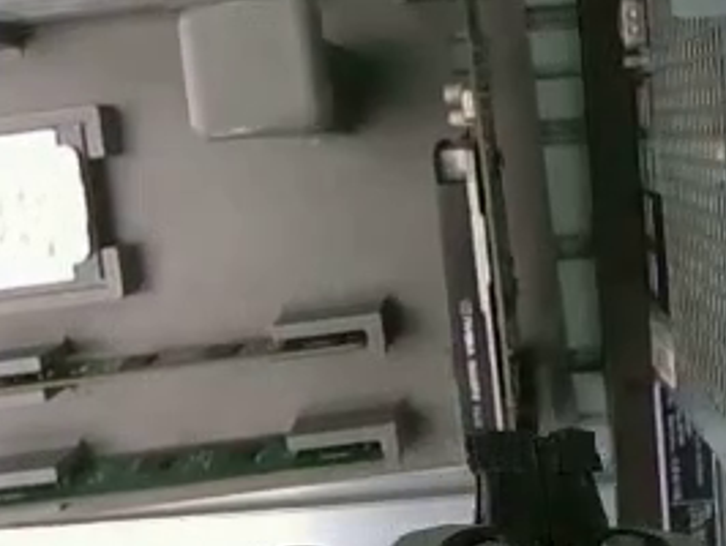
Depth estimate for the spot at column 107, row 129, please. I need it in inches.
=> 14.5 in from the camera.
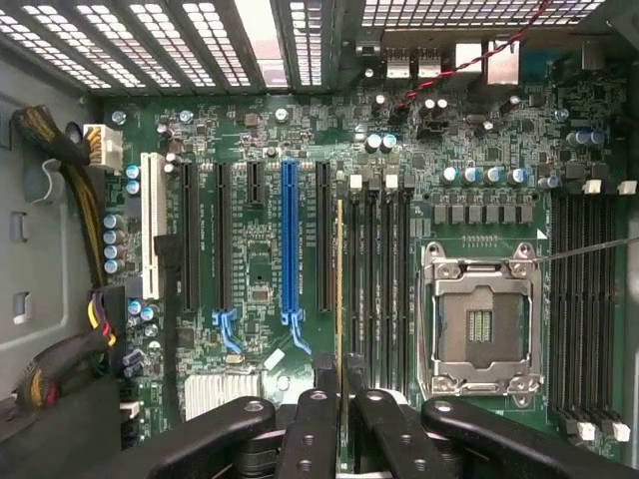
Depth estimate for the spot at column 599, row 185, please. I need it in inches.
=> 8.7 in from the camera.
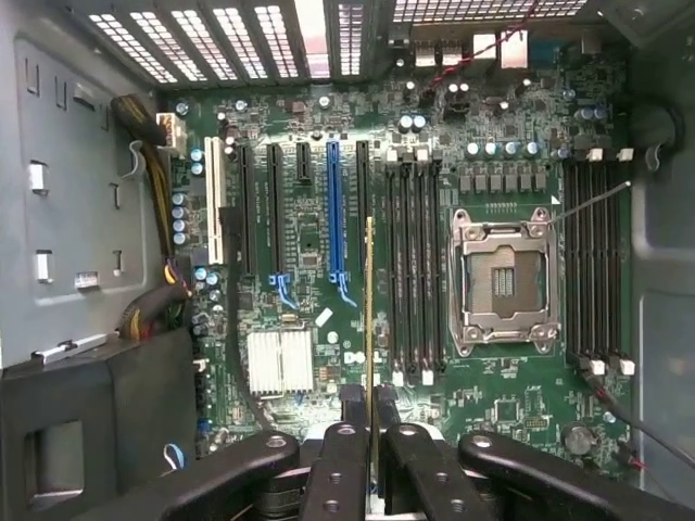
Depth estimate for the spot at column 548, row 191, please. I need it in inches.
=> 11.9 in from the camera.
